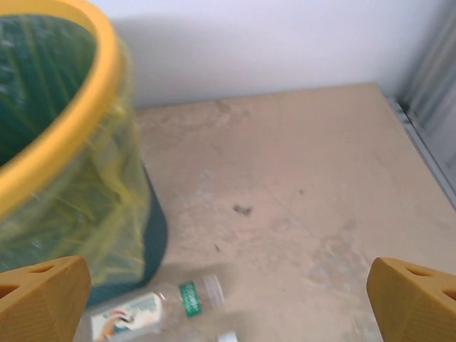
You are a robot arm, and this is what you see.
Taking x to grow rightward, would the offset dx = x_object - x_centre for the white label @ (143, 310) be positive or negative?
a: negative b: positive
a
Of right or left, which half of the picture lacks the white label @ (143, 310)?
a: right b: left
a
